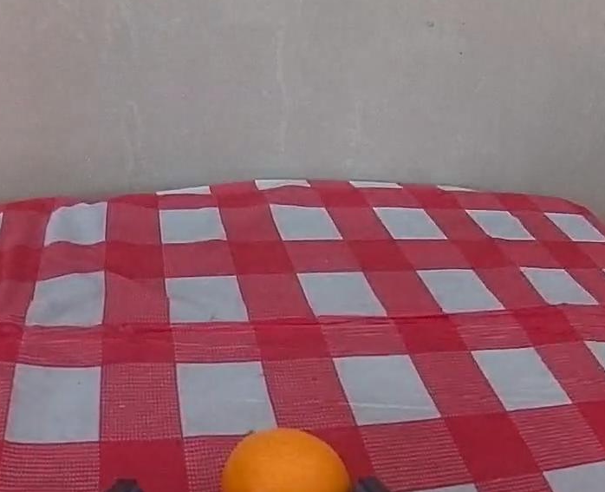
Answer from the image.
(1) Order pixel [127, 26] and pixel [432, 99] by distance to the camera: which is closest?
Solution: pixel [127, 26]
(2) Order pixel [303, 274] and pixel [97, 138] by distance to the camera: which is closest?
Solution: pixel [303, 274]
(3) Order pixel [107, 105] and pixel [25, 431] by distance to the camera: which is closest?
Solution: pixel [25, 431]
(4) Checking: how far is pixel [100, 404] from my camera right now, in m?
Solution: 0.184
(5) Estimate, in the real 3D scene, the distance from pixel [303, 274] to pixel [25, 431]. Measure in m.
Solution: 0.131
